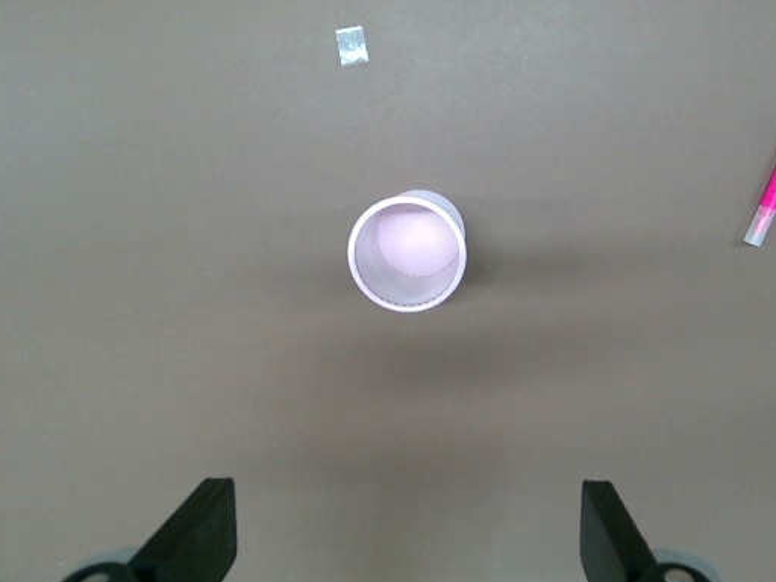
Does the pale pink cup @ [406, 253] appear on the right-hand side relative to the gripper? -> nope
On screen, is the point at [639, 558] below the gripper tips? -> yep
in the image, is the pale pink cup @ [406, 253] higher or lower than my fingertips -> higher
